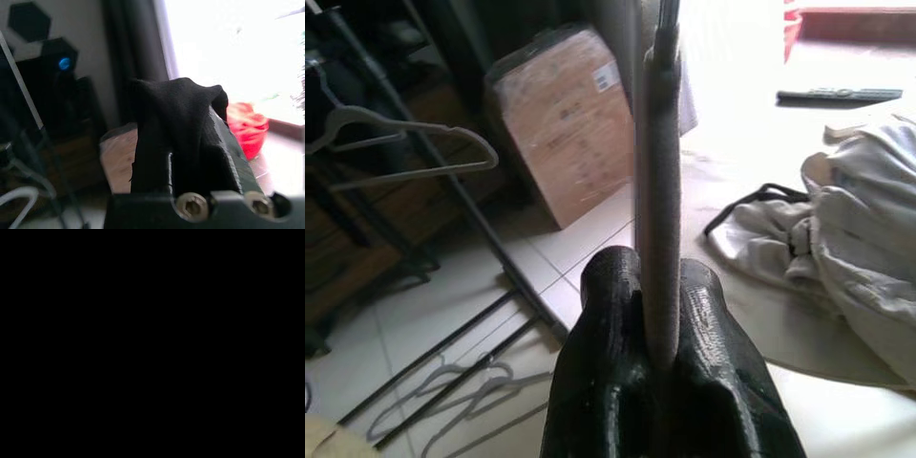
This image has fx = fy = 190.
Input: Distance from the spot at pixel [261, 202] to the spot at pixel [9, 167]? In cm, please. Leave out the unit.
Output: 97.4
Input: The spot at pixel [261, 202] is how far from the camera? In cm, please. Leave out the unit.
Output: 6.5
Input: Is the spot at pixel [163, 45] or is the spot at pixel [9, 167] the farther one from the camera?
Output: spot at pixel [163, 45]
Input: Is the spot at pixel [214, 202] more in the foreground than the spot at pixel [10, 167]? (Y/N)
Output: Y
